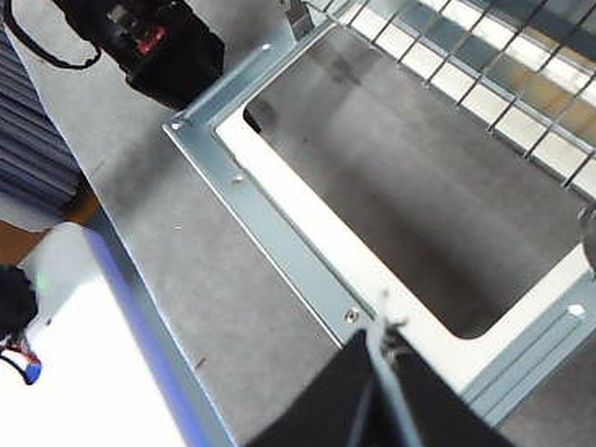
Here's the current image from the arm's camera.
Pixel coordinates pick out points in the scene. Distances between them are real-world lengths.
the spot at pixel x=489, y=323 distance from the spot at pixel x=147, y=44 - 27.0 cm
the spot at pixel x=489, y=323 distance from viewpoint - 37.0 cm
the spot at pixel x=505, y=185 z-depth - 39.3 cm
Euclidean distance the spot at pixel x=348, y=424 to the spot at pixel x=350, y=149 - 38.4 cm
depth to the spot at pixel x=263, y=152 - 44.9 cm
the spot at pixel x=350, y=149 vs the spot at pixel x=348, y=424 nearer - the spot at pixel x=348, y=424
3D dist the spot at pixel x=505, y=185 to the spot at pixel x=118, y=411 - 30.0 cm
